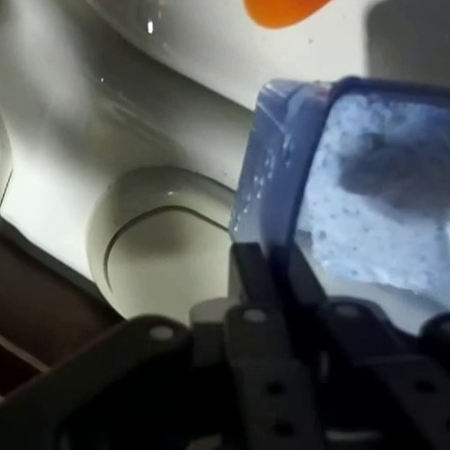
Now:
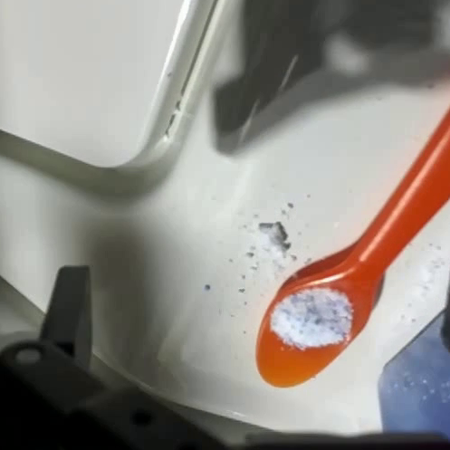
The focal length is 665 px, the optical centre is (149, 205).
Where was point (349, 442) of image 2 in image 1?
on the gripper
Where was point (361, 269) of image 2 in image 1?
out of view
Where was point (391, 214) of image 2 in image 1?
out of view
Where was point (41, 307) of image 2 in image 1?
out of view
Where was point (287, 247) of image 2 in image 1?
out of view
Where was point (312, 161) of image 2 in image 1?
out of view
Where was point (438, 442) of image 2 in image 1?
on the gripper
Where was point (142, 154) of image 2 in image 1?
out of view
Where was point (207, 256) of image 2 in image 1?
out of view
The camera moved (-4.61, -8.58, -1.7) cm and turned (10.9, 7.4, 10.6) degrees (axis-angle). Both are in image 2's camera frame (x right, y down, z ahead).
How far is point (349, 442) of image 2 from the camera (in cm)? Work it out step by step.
Same point in image 1: it moves with the camera, so can't triangulate
Depth by eye ≈ 9.6 cm
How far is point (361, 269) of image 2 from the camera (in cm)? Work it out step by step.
Same point in image 1: out of view, so can't triangulate
Depth by eye ≈ 21.1 cm
